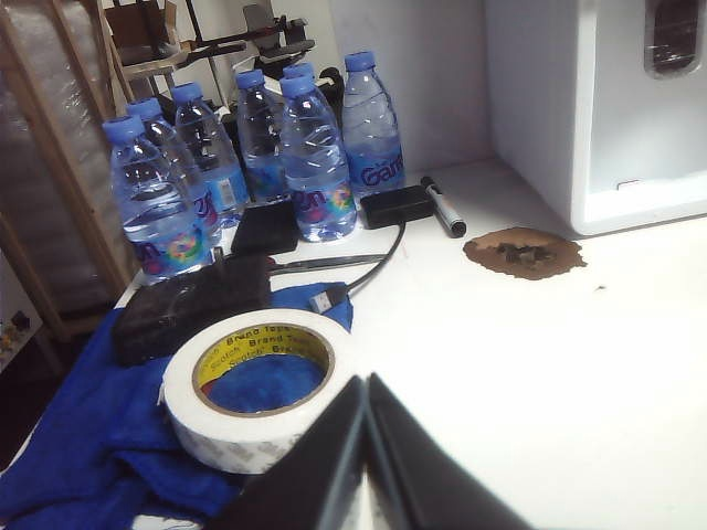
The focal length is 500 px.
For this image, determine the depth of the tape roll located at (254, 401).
0.300 metres
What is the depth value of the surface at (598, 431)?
0.277 metres
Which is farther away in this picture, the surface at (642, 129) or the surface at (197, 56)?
The surface at (197, 56)
